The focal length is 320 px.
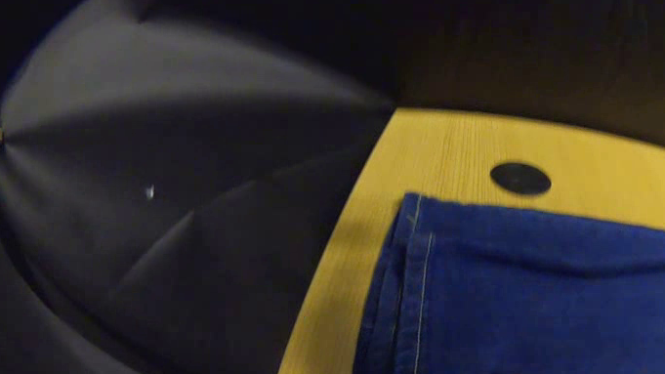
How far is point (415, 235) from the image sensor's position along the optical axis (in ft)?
0.657

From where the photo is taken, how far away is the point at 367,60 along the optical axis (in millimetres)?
279

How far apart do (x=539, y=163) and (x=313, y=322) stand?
24.2 cm

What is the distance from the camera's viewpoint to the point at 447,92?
290 mm

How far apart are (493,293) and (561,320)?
1.84 inches

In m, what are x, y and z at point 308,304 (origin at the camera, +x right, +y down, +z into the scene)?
(-0.019, 0.085, 0.192)

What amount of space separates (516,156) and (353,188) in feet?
0.497

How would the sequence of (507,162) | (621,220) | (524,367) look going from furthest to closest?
(507,162), (621,220), (524,367)

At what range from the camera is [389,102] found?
1.057 feet

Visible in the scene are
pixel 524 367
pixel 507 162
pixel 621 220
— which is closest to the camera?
pixel 524 367

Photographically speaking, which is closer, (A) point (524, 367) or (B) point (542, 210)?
(A) point (524, 367)

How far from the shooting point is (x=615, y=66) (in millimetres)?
180

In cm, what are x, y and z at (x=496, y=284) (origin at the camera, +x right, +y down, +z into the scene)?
(9.7, 6.5, 15.9)

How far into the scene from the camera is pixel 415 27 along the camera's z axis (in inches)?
9.26

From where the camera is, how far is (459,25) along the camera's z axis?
22.1cm

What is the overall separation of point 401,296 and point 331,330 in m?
0.051

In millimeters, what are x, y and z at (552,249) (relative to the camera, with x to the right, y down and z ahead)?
(141, 42, 162)

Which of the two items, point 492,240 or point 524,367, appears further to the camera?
point 492,240

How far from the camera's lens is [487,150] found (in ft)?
0.863

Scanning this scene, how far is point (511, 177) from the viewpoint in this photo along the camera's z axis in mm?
233

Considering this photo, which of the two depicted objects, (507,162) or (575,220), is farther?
(507,162)

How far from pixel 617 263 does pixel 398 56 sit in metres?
0.266

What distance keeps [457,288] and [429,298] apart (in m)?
0.019
